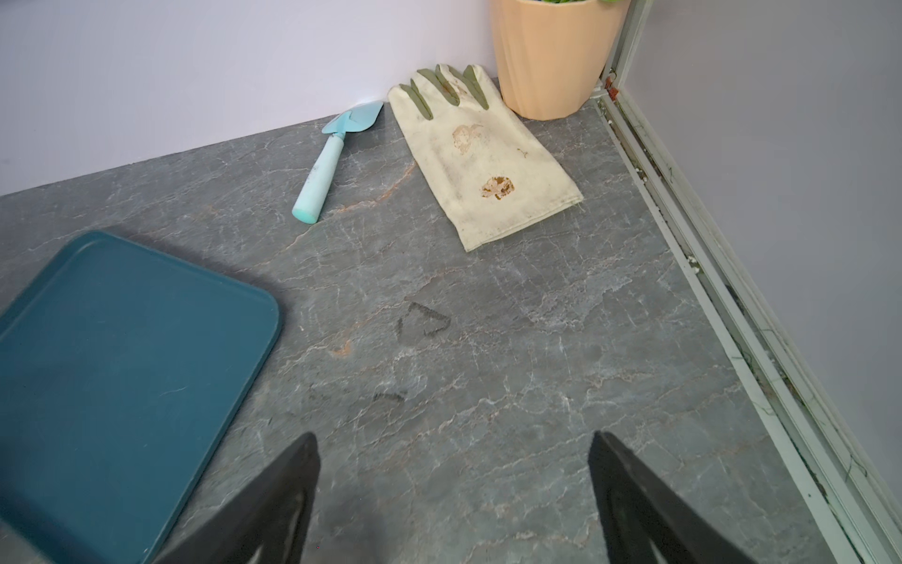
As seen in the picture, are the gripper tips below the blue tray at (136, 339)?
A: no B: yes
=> B
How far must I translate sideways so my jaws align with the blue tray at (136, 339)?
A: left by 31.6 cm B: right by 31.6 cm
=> A
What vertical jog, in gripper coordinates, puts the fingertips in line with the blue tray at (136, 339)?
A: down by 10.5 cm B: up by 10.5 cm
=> A
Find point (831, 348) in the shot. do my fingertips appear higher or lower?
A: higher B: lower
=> B
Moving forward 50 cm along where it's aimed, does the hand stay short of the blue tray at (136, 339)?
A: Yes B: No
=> B
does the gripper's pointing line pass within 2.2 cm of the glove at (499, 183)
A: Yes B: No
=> B
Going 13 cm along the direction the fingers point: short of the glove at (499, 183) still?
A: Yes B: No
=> A
